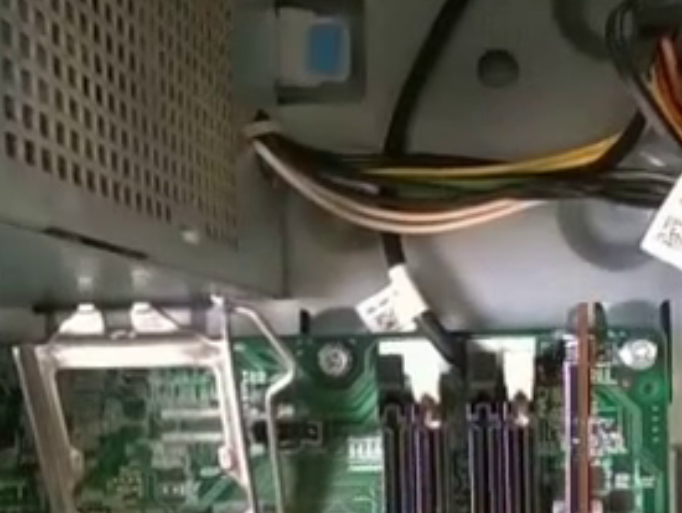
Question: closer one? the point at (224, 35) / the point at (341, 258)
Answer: Looks like the point at (224, 35).

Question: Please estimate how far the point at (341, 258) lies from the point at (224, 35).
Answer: It's about 0.062 meters.

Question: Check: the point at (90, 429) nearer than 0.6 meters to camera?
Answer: yep

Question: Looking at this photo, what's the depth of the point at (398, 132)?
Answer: I'd say 0.243 meters.

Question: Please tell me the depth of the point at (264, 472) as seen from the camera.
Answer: Its depth is about 0.228 meters.

